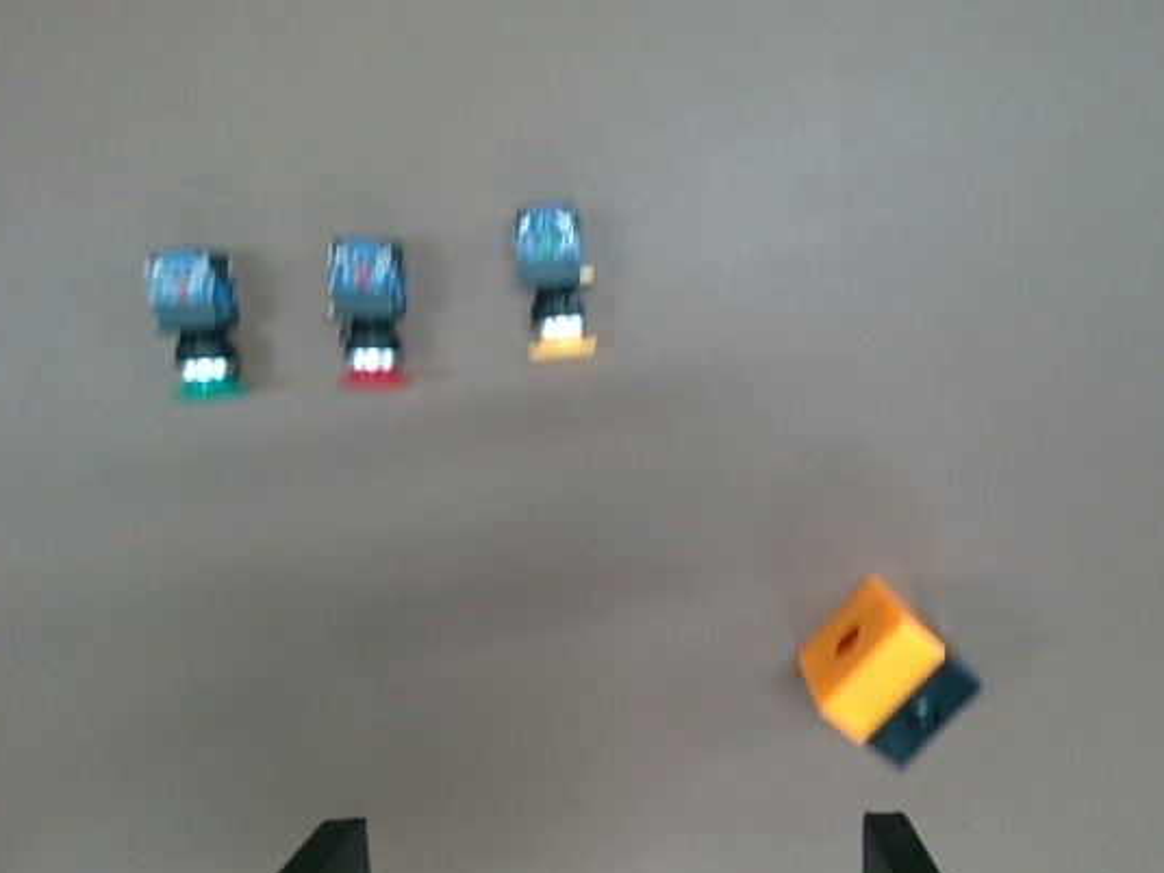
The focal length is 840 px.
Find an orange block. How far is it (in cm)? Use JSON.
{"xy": [871, 652], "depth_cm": 47.0}
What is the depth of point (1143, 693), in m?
0.562
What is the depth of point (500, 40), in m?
0.446
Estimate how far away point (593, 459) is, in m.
0.509
